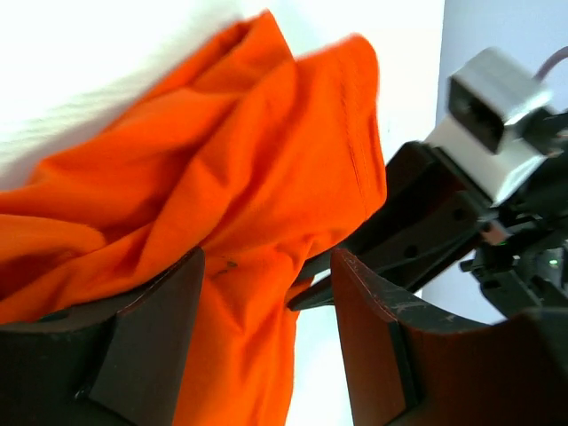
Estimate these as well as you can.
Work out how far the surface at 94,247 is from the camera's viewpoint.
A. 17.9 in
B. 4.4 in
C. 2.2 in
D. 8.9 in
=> B. 4.4 in
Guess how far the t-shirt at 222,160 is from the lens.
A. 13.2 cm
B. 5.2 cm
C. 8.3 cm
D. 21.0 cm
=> A. 13.2 cm
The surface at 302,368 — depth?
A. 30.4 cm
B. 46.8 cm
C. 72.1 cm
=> A. 30.4 cm
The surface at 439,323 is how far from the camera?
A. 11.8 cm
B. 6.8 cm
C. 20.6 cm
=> B. 6.8 cm
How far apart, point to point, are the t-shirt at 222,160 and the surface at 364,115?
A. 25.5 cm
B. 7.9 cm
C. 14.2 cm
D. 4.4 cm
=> B. 7.9 cm
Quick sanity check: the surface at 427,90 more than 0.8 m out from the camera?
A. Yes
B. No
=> B. No
